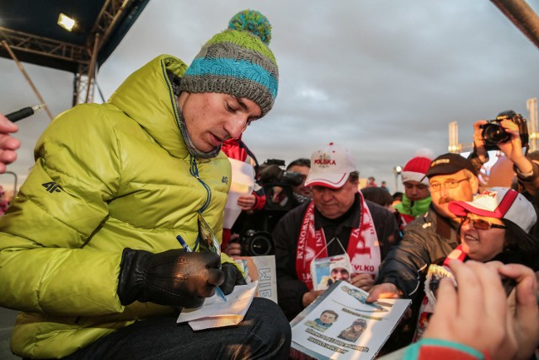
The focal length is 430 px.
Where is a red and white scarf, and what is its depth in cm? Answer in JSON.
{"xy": [354, 249], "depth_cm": 165.1}
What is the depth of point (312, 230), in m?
1.718
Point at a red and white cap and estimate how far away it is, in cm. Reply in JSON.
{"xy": [499, 206], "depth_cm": 131.0}
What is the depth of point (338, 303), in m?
1.216
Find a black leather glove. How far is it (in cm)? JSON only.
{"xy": [168, 277], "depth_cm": 81.2}
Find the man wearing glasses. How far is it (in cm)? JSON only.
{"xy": [428, 231], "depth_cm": 153.3}
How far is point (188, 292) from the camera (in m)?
0.816
